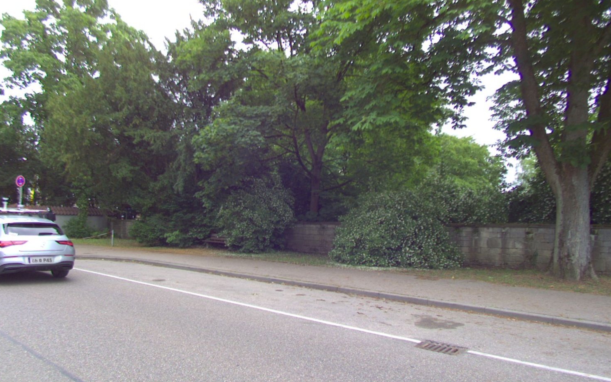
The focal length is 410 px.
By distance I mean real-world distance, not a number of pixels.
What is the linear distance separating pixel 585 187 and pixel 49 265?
12.0 metres

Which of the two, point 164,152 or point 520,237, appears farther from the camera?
point 164,152

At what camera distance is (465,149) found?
188ft

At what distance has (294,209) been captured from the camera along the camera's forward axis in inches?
712

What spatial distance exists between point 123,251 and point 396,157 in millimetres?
12758

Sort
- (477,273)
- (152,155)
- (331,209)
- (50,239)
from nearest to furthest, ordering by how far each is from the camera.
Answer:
1. (50,239)
2. (477,273)
3. (331,209)
4. (152,155)

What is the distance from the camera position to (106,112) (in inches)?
659

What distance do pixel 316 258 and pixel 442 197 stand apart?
4922 millimetres

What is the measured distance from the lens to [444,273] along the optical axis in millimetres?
11561

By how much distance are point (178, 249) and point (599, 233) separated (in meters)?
15.4

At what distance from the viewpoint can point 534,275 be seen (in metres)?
11.2

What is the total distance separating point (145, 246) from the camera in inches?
794

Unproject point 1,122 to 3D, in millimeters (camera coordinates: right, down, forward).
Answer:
(-16666, -3661, 21450)

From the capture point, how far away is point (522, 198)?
1395cm

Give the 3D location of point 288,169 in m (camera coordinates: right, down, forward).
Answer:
(-0.86, -0.99, 19.75)

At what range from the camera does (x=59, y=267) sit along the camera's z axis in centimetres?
755

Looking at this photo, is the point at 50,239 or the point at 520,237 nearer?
the point at 50,239

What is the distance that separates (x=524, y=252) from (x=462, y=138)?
183 ft

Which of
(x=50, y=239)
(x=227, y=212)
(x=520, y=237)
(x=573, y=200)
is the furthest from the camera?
(x=227, y=212)

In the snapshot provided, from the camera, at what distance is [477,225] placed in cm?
1358

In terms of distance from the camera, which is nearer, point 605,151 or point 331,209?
point 605,151

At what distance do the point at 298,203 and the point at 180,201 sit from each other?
5.54 metres

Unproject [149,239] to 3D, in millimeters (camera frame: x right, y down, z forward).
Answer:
(-7297, 2216, 18701)
